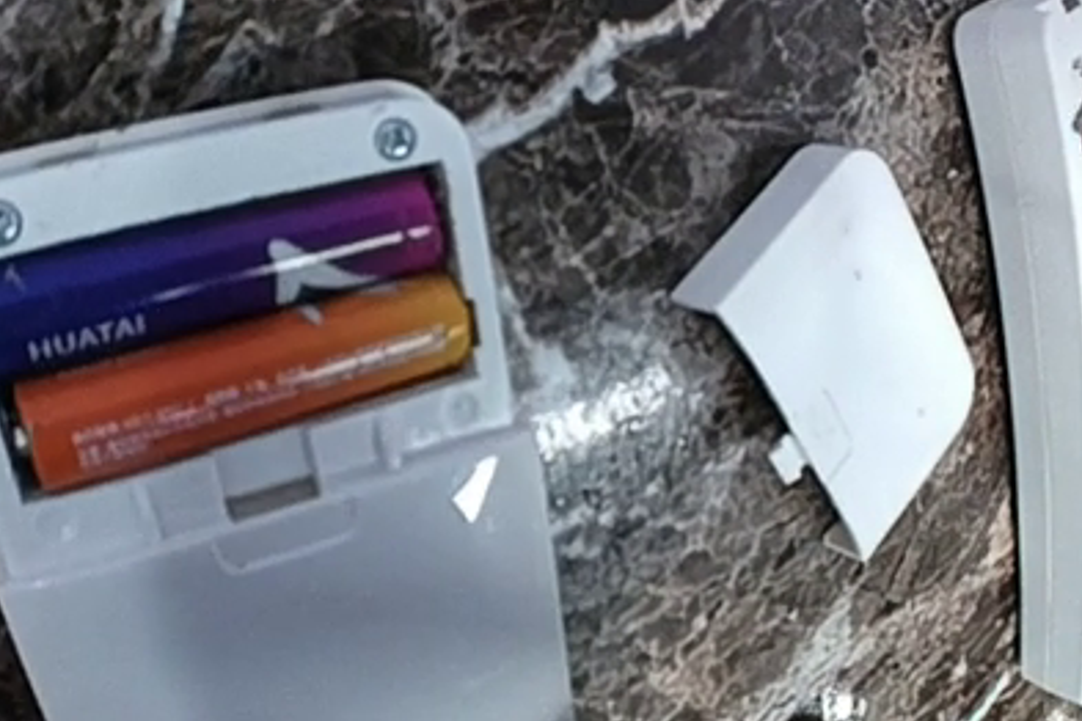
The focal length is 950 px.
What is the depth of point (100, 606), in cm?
7.8
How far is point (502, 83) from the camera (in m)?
0.104
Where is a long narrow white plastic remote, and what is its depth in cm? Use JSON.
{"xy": [1075, 218], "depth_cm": 12.2}
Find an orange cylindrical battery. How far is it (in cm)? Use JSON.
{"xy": [169, 403], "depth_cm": 7.8}
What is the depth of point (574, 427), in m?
0.114
